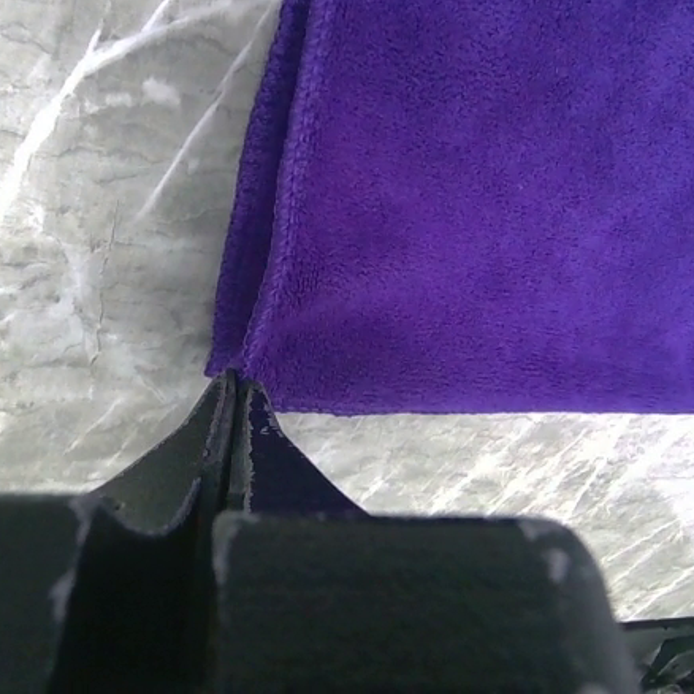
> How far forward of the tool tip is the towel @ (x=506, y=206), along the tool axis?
55 mm
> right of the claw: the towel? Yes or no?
yes
